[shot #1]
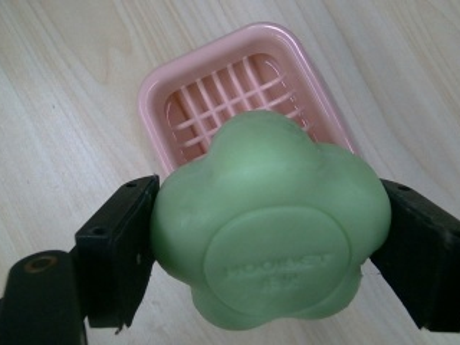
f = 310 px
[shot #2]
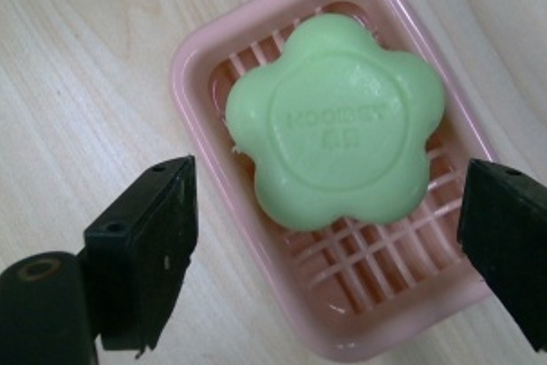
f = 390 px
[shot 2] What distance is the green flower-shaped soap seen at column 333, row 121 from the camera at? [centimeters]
10.8 centimetres.
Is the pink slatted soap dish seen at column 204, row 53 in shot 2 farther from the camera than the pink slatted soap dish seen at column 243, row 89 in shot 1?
No.
